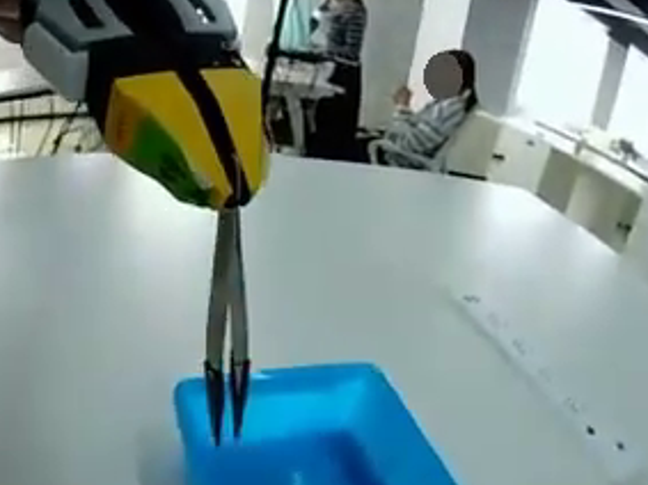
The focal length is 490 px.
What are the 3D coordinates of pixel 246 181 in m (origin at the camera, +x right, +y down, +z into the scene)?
(-0.022, -0.018, 0.138)

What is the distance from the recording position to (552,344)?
1.544 ft

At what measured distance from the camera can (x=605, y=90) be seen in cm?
479.7

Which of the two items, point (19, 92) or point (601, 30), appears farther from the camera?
point (601, 30)

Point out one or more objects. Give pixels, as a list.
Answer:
- tweezers [227,326]

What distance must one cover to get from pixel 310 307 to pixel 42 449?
258 millimetres

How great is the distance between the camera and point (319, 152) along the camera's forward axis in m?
2.53

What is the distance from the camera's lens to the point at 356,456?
27.2 centimetres

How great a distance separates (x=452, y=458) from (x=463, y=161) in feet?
12.37

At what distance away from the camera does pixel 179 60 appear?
14.9 cm

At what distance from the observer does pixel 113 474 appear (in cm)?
22.4

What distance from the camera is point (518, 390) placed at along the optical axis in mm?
382

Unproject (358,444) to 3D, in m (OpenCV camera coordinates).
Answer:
(0.023, 0.122, 0.277)

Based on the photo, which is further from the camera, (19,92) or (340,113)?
(340,113)

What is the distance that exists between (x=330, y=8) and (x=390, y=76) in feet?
7.92

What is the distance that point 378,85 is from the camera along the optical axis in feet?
13.91

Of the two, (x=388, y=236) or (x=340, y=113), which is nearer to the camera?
(x=388, y=236)

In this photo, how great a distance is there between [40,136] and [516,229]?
3.44 metres
